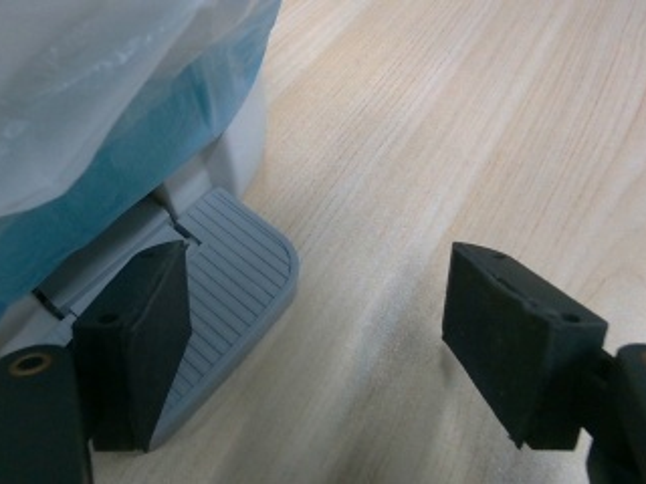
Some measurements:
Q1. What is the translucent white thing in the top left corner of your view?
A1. It looks like a thin plastic bag hanging over the object there.

Q2. Give the depth of the ribbed grey pedal @ [229, 273] relative to the camera. Measure in millimeters.
A2. 115 mm

Q3. Find the distance between point [552, 41] and the camera. Measure in millimeters.
A3. 192 mm

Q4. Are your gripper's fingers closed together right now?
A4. No, they're apart.

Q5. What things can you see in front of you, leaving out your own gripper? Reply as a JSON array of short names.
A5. ["ribbed grey pedal", "white bin-like object", "plastic bag", "light wood-grain surface"]

Q6. Depth difference? point [463, 122] vs. point [548, 388]. Measure in millimeters.
A6. 95 mm

